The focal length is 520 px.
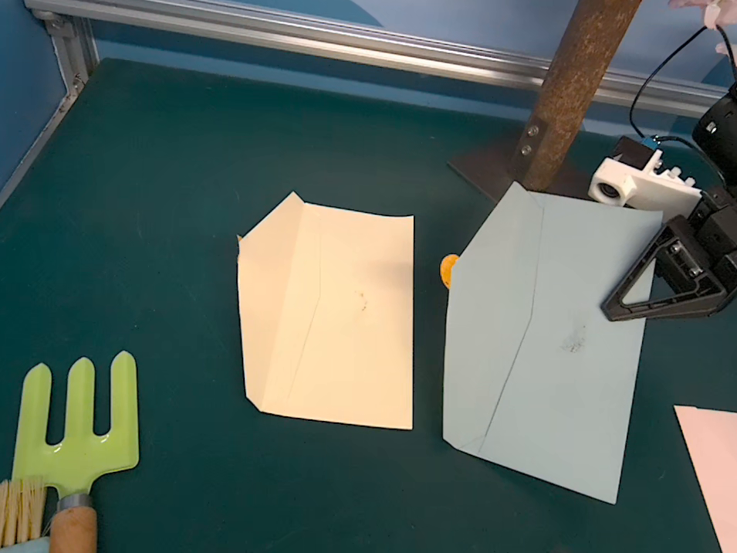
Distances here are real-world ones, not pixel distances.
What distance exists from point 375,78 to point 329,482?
1.458ft

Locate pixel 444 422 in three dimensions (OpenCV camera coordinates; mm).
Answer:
(56, 100, 379)

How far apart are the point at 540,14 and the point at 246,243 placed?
42.1 cm

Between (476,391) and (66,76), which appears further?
(66,76)

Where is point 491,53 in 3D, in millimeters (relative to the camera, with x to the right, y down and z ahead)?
(142, -239, 588)

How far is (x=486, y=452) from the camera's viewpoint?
36.7 cm

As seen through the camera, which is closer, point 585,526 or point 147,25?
point 585,526

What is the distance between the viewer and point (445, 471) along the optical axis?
1.174 feet

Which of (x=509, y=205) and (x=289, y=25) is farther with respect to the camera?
(x=289, y=25)

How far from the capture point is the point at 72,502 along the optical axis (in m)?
0.31

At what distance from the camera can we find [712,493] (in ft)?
1.21

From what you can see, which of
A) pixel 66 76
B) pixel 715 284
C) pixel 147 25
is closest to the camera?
pixel 715 284

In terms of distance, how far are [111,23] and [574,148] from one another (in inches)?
21.80

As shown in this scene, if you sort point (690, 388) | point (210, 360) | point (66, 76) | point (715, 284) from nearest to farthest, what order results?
point (715, 284) → point (210, 360) → point (690, 388) → point (66, 76)

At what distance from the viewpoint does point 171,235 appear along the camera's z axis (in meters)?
0.46

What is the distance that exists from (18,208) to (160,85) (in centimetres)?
21.0

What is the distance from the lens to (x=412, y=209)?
51.7 centimetres

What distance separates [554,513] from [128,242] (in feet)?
1.27

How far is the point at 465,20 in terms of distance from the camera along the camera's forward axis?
583 millimetres

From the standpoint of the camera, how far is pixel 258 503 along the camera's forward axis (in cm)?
33.3

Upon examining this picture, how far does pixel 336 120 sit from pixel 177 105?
17.2 cm

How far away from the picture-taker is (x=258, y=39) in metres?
0.56

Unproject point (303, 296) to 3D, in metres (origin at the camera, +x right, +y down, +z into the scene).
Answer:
(-0.053, 0.017, 0.433)
